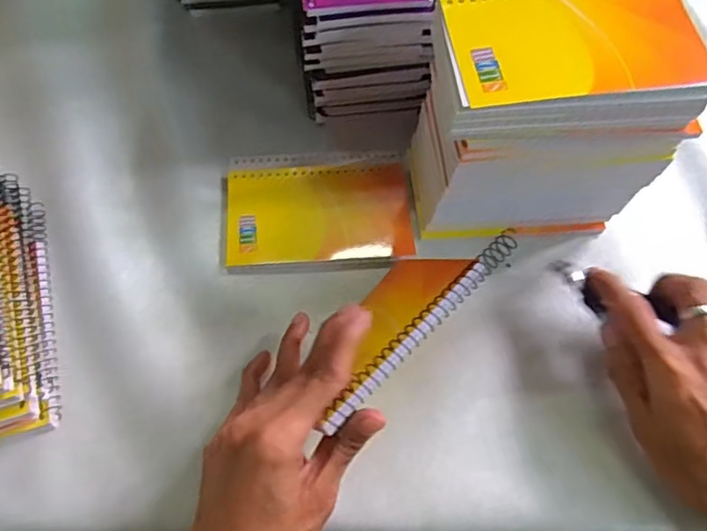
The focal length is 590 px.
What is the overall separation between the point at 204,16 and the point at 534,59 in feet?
1.099

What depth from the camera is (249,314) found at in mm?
386

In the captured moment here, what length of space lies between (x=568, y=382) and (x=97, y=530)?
293mm

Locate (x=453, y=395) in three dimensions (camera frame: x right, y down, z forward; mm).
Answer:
(60, 79, 362)

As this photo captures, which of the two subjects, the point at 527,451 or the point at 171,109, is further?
the point at 171,109

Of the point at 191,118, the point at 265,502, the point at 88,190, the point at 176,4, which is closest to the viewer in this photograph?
the point at 265,502

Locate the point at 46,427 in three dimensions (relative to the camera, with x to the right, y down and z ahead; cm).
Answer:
(-18.5, 9.7, 34.5)

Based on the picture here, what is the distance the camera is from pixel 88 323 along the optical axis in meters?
0.377

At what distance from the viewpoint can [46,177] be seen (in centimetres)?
41.7

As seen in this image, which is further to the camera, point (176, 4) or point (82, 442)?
point (176, 4)

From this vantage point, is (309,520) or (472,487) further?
(472,487)

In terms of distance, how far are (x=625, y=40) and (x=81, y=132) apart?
37.9 cm

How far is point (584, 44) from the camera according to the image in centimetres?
31.4

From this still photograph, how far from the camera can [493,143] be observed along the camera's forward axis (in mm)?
329

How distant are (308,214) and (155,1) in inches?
10.76

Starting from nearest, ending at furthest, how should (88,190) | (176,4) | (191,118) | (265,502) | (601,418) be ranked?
(265,502)
(601,418)
(88,190)
(191,118)
(176,4)

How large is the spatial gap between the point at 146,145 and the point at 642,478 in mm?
406

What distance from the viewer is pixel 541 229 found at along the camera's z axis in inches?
16.64

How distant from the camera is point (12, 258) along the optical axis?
0.351m

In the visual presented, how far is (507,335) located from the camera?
38.5 centimetres

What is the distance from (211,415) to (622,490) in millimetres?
244

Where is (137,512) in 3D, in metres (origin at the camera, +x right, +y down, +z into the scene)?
(-0.123, 0.140, 0.329)

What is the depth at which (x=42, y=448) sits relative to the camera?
341 millimetres
